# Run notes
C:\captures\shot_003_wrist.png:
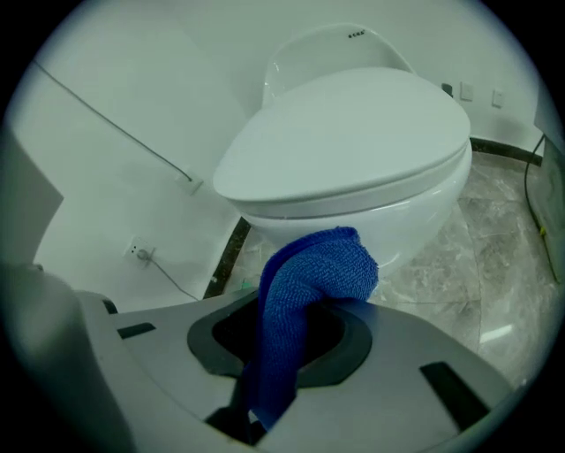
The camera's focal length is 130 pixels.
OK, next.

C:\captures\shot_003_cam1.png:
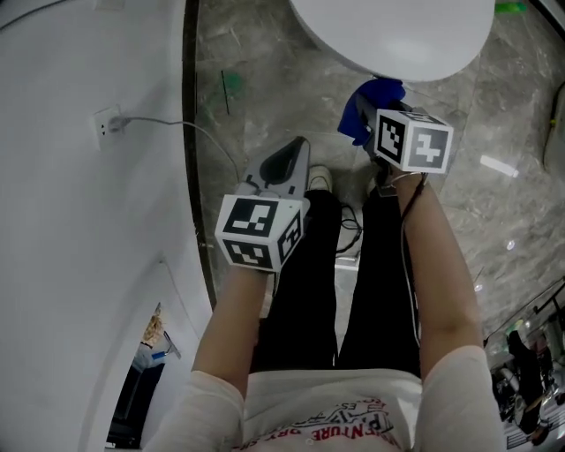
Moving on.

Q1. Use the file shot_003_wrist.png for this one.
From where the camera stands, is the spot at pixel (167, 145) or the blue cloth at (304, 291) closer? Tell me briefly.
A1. The nearer one is the blue cloth at (304, 291).

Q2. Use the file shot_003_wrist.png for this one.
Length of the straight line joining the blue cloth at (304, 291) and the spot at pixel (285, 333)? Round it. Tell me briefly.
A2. 3 centimeters

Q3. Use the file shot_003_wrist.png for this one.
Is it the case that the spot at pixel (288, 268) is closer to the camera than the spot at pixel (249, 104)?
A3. yes

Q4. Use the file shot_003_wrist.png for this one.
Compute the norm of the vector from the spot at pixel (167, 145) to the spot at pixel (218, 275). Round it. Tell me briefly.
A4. Estimated: 63 centimeters.

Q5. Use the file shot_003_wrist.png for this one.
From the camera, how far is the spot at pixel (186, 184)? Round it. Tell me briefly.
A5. Looks like 49 centimeters.

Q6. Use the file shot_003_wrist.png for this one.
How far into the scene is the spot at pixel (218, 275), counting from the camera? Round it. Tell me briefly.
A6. Roughly 59 centimeters from the viewpoint.

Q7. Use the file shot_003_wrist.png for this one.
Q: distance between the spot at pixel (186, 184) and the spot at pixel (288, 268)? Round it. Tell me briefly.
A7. Somewhere around 62 centimeters.

